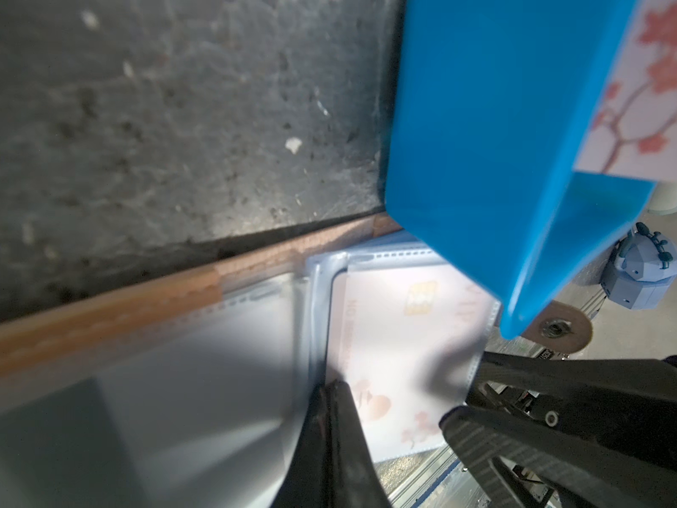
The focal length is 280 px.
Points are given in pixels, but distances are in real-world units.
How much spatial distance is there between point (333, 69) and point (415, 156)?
2.4 cm

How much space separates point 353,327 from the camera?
0.088m

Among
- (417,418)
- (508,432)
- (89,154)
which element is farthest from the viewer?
(417,418)

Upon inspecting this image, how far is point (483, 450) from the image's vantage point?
92mm

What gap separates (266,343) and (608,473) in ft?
0.306

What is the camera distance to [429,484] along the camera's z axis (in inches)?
10.11

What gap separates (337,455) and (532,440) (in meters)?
0.058

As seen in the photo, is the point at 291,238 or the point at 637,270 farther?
the point at 637,270

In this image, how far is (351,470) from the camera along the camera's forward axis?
0.064 m

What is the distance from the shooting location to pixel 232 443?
0.080 metres

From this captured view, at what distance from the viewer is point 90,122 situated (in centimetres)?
3.8

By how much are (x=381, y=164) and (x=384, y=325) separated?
0.152ft

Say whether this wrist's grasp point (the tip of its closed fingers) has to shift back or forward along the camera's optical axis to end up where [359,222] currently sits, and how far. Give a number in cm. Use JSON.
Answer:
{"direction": "back", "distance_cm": 1.9}

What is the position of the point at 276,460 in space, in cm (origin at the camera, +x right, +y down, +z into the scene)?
(-2.0, 6.3, 9.5)

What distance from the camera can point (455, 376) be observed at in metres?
0.106

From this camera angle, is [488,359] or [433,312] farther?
[488,359]

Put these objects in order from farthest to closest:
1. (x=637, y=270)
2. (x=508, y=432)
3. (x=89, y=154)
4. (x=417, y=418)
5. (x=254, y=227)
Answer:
(x=637, y=270) → (x=417, y=418) → (x=508, y=432) → (x=254, y=227) → (x=89, y=154)

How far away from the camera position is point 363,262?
0.080 m

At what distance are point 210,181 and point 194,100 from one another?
0.013 meters

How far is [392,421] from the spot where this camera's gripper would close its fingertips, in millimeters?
27

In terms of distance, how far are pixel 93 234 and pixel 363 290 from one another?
0.062 m

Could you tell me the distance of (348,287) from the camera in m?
0.082

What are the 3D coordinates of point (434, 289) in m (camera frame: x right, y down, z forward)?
(0.029, 0.010, 0.089)

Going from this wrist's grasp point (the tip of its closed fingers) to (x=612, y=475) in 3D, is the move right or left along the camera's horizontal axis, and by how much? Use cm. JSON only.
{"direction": "right", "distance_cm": 7.2}

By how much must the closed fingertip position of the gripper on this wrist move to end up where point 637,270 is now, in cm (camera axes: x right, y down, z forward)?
(36.2, -2.8, 25.5)

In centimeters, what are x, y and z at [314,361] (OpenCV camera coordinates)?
(-0.8, 3.1, 8.9)

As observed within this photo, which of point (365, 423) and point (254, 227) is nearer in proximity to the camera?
point (254, 227)
